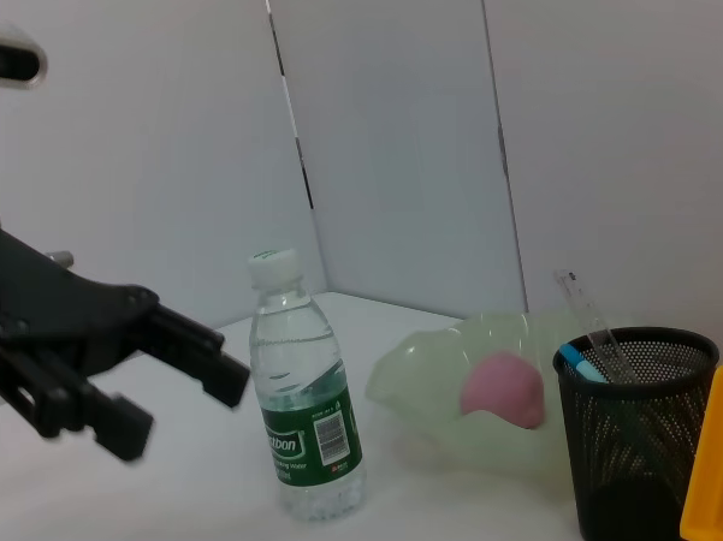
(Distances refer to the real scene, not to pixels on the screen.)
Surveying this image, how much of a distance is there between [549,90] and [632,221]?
0.136 metres

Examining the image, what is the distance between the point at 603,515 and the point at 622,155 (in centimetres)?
31.6

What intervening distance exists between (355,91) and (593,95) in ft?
1.146

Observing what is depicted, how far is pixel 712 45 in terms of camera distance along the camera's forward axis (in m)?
0.511

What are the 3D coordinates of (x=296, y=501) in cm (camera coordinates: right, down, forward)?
(-4.2, 15.1, 47.8)

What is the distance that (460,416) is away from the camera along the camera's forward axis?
56.0cm

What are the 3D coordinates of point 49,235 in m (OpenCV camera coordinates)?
(-0.369, -0.042, 0.879)

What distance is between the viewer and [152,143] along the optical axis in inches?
36.48

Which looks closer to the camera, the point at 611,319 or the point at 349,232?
the point at 611,319

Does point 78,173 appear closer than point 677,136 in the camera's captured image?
No

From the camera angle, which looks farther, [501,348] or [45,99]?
[45,99]

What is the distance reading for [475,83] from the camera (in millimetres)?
712

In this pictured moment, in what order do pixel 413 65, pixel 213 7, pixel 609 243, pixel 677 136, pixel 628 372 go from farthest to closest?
pixel 213 7, pixel 413 65, pixel 609 243, pixel 677 136, pixel 628 372

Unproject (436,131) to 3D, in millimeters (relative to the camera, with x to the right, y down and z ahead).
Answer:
(80, -150, 783)

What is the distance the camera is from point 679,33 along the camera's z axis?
0.529m

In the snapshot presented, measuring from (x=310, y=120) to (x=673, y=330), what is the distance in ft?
2.184

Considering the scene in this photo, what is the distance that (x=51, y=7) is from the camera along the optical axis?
0.844m

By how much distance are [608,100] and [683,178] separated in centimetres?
9.0

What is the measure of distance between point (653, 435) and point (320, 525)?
0.723ft

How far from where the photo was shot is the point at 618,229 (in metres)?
0.623

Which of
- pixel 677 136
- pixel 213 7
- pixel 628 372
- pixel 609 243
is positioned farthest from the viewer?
pixel 213 7

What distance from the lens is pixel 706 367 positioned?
0.363m

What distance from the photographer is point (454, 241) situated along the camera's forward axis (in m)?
0.813
